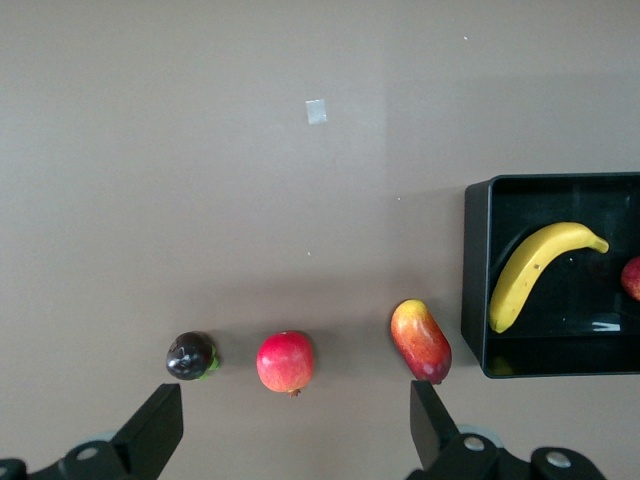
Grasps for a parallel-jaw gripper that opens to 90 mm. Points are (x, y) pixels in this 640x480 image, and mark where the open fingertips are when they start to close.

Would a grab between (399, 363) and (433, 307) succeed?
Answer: Yes

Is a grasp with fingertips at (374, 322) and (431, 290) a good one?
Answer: No

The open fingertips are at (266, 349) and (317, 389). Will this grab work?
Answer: No

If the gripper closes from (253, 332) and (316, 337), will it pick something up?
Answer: No

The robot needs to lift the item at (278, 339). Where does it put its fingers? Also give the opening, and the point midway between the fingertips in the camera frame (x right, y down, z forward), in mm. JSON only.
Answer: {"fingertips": [[253, 354], [318, 367]], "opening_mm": 90, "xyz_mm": [-50, 158, 523]}

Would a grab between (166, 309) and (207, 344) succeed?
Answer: No

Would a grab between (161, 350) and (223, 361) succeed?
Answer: Yes

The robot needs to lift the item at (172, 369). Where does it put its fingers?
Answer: [[168, 336], [217, 370]]

